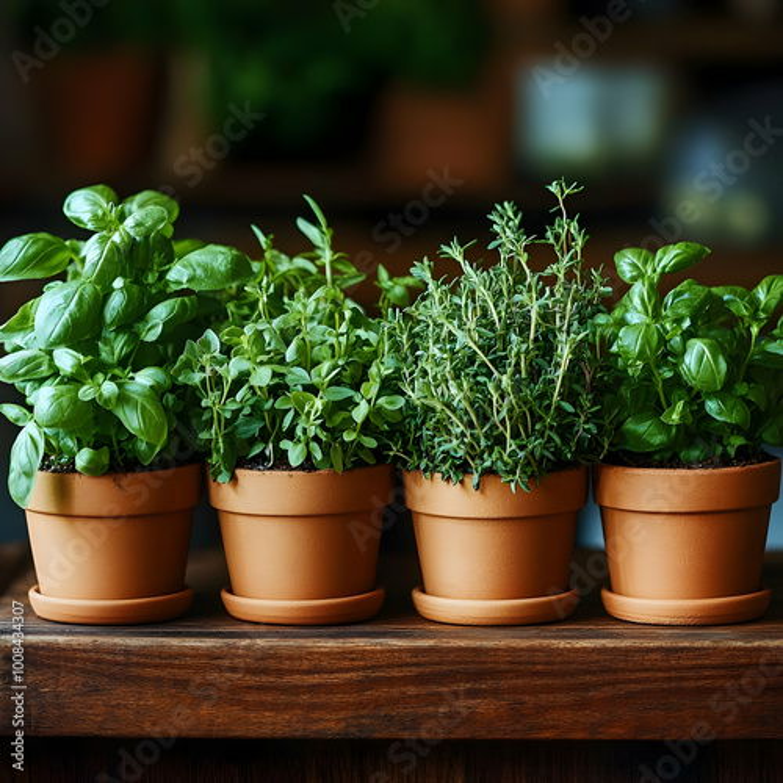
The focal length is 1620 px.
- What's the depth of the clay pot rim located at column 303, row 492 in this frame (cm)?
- 96 centimetres
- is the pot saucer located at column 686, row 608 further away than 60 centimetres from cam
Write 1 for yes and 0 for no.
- 1
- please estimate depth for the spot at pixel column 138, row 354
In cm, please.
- 99 centimetres
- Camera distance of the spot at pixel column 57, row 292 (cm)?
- 95 centimetres
